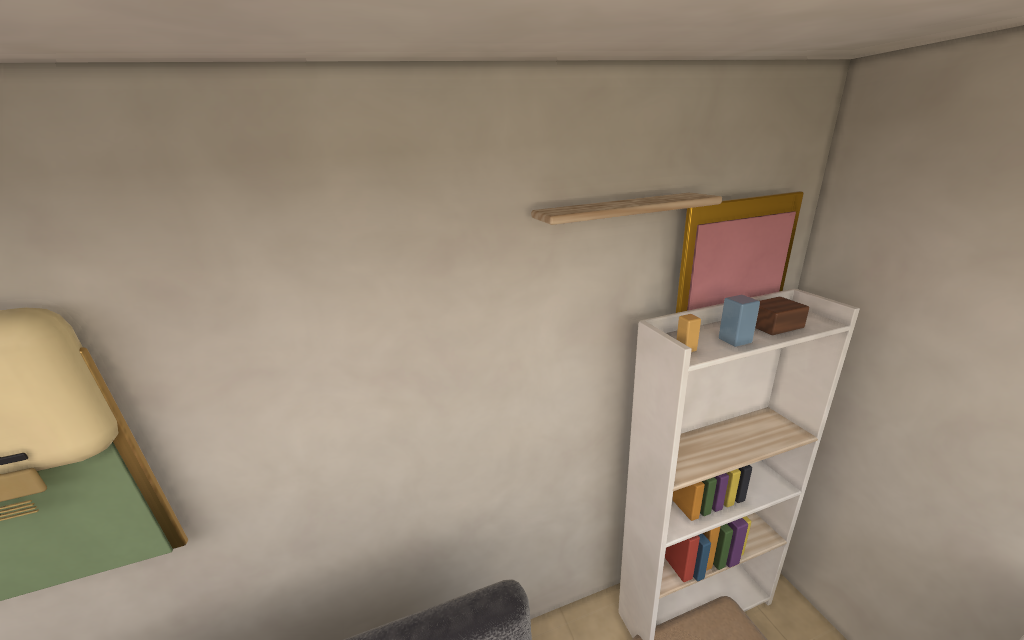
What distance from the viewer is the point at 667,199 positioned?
4.946ft

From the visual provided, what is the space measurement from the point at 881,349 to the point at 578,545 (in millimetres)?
1791

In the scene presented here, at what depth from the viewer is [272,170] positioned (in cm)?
121.3

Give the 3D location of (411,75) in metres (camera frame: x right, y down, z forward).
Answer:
(-0.307, -0.747, 1.240)

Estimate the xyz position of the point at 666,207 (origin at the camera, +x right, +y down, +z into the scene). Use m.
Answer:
(0.549, -0.400, 1.443)

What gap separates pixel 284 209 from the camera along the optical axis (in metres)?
1.259

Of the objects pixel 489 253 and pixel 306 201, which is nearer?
pixel 306 201

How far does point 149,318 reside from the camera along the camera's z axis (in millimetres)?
1247

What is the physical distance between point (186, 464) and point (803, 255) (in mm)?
2838

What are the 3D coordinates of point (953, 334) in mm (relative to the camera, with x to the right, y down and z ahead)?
(1710, 56, 1572)

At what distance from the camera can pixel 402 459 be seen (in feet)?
5.663

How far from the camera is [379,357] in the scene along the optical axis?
1.530m

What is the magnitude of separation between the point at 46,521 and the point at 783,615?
11.113 ft

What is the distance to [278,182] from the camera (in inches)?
48.36

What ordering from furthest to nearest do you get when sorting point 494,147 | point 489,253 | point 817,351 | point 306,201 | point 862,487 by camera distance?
point 862,487
point 817,351
point 489,253
point 494,147
point 306,201

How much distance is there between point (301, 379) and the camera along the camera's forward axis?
1465 millimetres

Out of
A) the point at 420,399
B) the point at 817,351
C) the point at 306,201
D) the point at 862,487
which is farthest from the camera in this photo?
the point at 862,487

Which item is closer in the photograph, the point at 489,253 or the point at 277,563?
the point at 489,253

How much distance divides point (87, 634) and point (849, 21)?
10.693 feet

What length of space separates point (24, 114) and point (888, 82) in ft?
9.246

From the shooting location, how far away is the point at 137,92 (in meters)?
1.058

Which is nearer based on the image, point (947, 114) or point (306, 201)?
point (306, 201)

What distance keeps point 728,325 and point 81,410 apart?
6.873 feet
